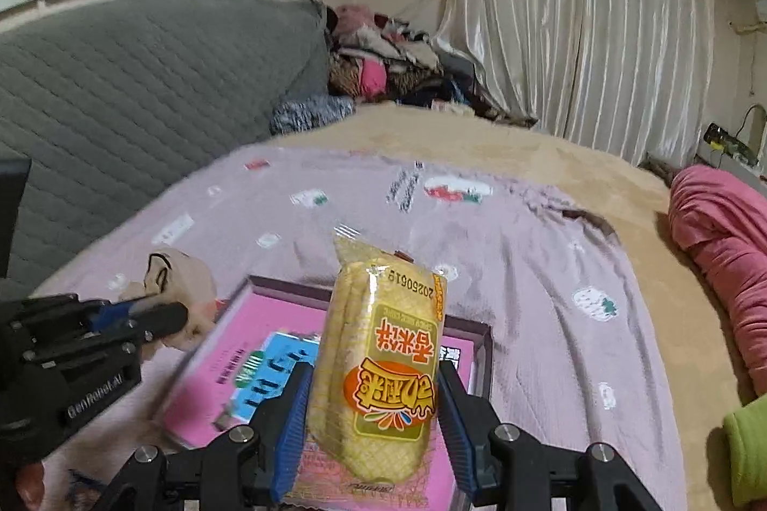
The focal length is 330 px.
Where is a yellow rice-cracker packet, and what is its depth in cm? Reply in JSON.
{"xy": [374, 395], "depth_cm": 9.8}
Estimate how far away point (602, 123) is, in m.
1.82
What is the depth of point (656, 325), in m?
0.37
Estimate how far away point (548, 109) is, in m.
1.92
